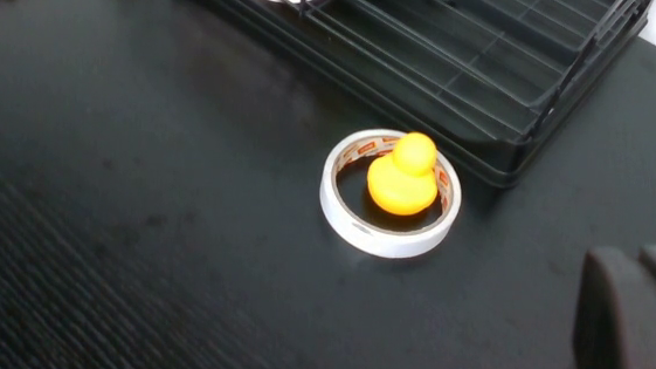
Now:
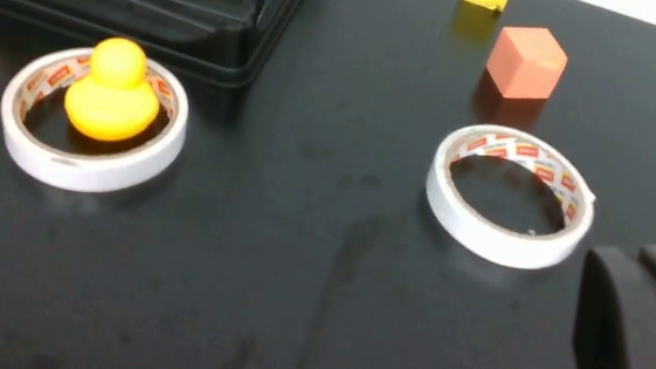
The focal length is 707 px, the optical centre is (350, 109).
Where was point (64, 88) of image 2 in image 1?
[368, 158]
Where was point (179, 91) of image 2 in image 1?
[456, 186]
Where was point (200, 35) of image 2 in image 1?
[483, 138]
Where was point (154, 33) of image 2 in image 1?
[445, 126]
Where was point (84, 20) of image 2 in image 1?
[393, 102]
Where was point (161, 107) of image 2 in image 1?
[438, 194]
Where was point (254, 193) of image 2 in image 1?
[499, 292]
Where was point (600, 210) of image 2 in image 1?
out of view
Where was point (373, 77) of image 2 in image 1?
[631, 206]
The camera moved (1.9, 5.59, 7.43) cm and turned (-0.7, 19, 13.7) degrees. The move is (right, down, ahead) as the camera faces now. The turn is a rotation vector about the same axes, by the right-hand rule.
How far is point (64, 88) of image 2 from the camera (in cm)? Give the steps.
Match in image 1: (368, 158)
Lens distortion: small
With the camera's turn undone = (368, 158) rotated by (0.7, -19, -13.7) degrees = (140, 174)
Disparity in y = 174 − 88 = 86 px
Pixels from centre = 174 − 109 = 65 px
Depth = (focal length × move down − pixels from centre × move ahead) / disparity = (707 × 5.59 − 65 × 7.43) / 86 = (3952.13 − 482.95) / 86 = 3469.18 / 86 = 40.3 cm
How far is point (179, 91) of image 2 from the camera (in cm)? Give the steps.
Match in image 1: (456, 186)
Lens distortion: small
With the camera's turn undone = (456, 186) rotated by (0.7, -19, -13.7) degrees = (236, 178)
Disparity in y = 178 − 91 = 87 px
Pixels from centre = 178 − 109 = 69 px
Depth = (focal length × move down − pixels from centre × move ahead) / disparity = (707 × 5.59 − 69 × 7.43) / 87 = (3952.13 − 512.67) / 87 = 3439.46 / 87 = 39.5 cm
